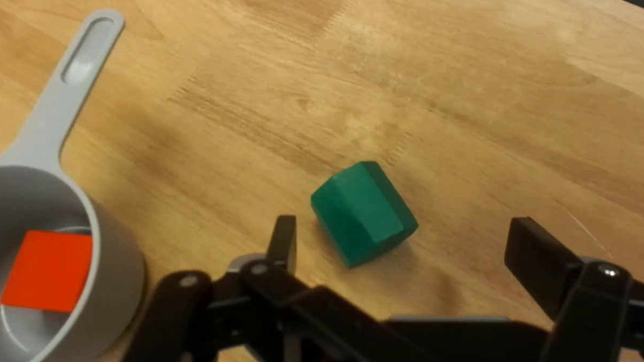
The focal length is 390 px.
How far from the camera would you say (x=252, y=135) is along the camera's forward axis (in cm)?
22.8

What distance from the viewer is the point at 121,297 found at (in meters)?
0.17

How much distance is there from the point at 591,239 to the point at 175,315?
0.676 feet

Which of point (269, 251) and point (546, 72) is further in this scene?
point (546, 72)

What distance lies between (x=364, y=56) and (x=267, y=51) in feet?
0.20

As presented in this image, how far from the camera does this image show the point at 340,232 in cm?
17.5

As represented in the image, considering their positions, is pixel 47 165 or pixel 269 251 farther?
pixel 47 165

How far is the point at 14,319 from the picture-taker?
18.7 cm

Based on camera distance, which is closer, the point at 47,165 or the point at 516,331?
the point at 516,331

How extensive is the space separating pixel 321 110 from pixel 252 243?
87 mm

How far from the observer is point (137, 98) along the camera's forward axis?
238mm

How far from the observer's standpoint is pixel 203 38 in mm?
255

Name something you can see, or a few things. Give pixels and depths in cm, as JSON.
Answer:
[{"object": "cup", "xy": [119, 268], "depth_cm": 16.2}, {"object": "green block", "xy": [364, 214], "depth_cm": 17.0}, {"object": "table", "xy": [465, 96], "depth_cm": 23.7}, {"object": "red block", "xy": [48, 270], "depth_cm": 16.8}]

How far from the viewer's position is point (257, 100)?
0.778 feet

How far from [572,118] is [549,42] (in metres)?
0.06

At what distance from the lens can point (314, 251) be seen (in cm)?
20.2

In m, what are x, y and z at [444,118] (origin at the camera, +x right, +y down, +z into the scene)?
(0.072, -0.037, 0.231)

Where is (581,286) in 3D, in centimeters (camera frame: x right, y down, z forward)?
(6.6, 2.7, 10.0)
